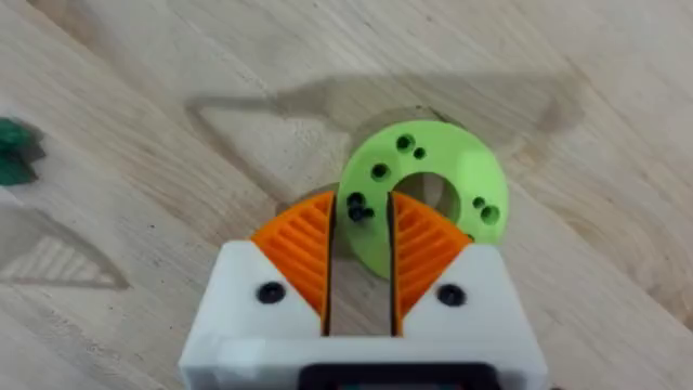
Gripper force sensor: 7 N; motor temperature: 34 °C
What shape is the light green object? A round, flat ring
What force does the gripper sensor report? 7 N
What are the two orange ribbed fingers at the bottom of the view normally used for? Gripping and holding objects
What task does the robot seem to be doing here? It seems to be picking up or placing a flat part with holes in it on the wooden surface.
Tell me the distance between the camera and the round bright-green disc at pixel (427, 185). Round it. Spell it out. twenty-two centimetres
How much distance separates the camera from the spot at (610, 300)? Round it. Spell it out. twenty-three centimetres
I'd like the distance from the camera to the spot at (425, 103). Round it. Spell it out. twenty-two centimetres
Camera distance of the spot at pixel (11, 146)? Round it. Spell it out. twenty centimetres
